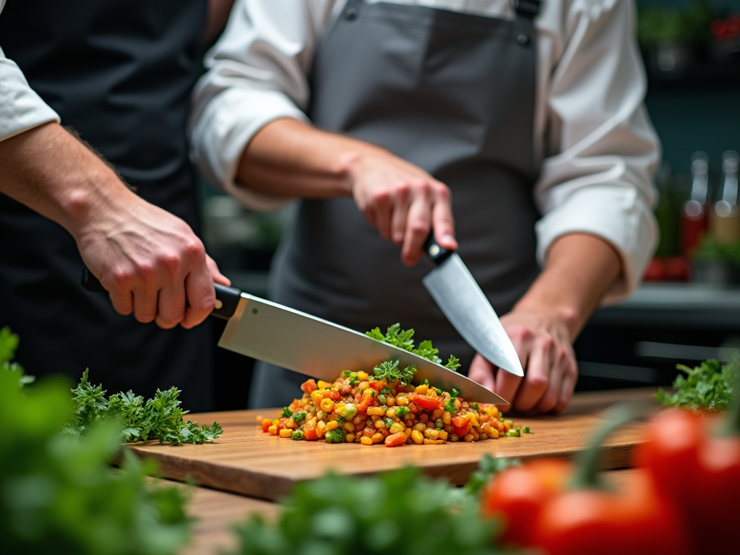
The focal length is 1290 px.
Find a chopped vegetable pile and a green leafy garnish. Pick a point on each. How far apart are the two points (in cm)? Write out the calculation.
Chopped vegetable pile: pixel (388, 408), depth: about 110.6 cm
Green leafy garnish: pixel (137, 416), depth: about 107.0 cm
Offset in the image plane: about 20.7 cm
Depth offset = 110.6 - 107.0 = 3.6 cm
Distance = sqrt(offset in the image plane^2 + depth offset^2) = sqrt(20.7^2 + 3.6^2) = 21.0 cm
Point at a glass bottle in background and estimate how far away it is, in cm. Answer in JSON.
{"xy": [696, 205], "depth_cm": 260.4}
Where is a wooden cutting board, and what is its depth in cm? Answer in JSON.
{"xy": [313, 459], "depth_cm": 100.2}
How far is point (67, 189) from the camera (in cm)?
111.9
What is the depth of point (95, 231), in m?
1.132
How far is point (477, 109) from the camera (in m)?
1.486
